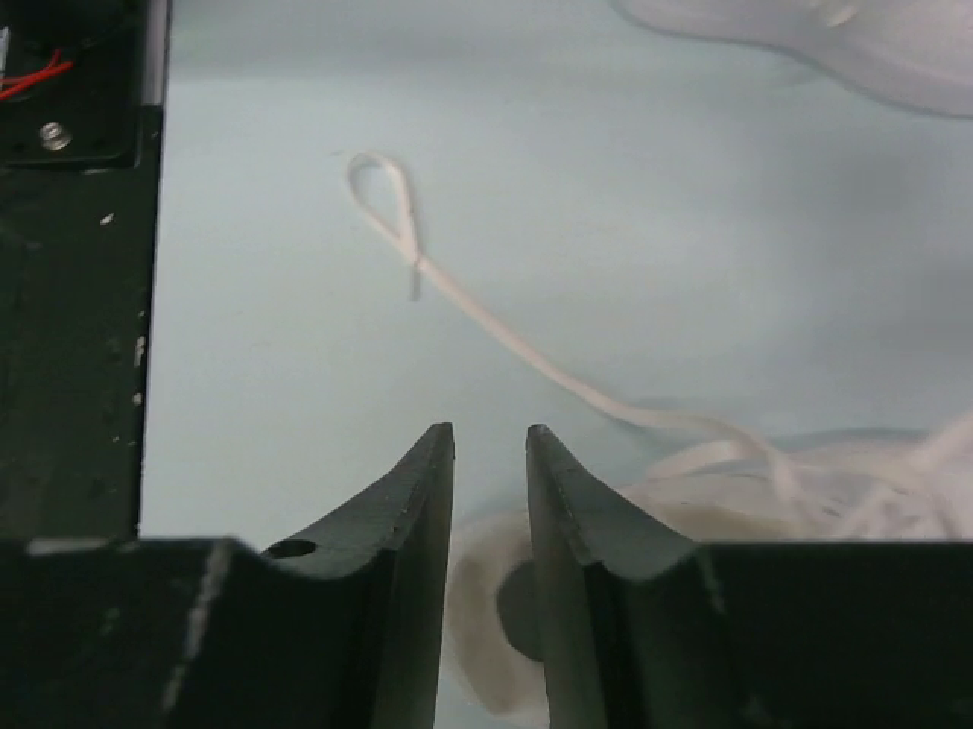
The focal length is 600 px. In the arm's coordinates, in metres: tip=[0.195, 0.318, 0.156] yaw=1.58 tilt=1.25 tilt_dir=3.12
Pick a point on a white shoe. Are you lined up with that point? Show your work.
White shoe: pixel (903, 52)
Where the gripper would land if lowered straight down: (470, 509)
Offset right in the picture ≈ 0.253 m
Offset up in the picture ≈ 0.259 m
Picture right, in the arm's axes = (cos(yaw), sin(yaw)) = (cos(1.58), sin(1.58)) = (-0.009, 1.000)
Picture up, in the arm's axes = (-sin(yaw), cos(yaw)) = (-1.000, -0.009)
Move = offset right × picture right + offset up × picture up = 0.253 × (-0.009, 1.000) + 0.259 × (-1.000, -0.009) = (-0.261, 0.251) m
New position = tip + move = (0.195, 0.318) + (-0.261, 0.251) = (-0.066, 0.569) m
Distance to move = √((-0.261)² + 0.251²) = 0.362 m
Lined up (within 0.02 m)? 0.362 ≥ 0.02, so no
